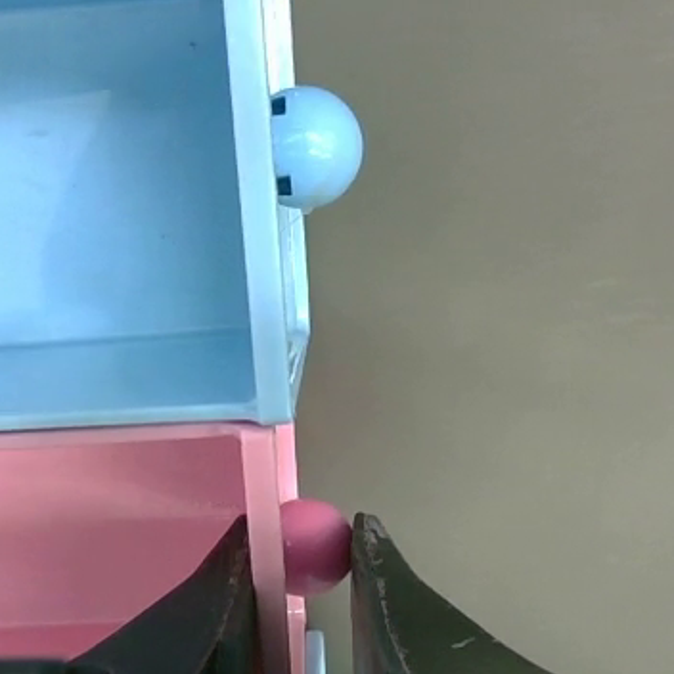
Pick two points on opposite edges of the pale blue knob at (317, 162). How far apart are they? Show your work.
Actual span ≈ 1.7 cm
Opposite edges: (317, 89), (317, 205)
Apparent span = 205 − 89 = 116 px
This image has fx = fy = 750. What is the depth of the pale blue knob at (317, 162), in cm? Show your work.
Distance = focal length × actual span / apparent span = 750 × 1.7 / 116 = 11.0 cm
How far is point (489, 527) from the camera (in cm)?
18.0
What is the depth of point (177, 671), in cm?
7.6
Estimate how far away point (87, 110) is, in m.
0.149
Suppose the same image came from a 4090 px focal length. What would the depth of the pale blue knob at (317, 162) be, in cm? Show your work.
Distance = focal length × actual span / apparent span = 4090 × 1.7 / 116 = 59.9 cm
